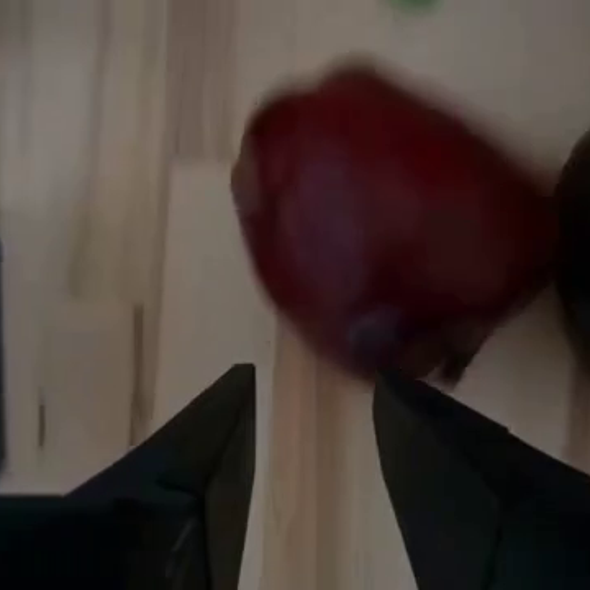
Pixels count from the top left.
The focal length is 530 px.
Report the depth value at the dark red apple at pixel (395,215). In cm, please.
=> 12.2 cm
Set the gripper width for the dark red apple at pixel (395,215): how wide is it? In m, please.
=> 0.081 m
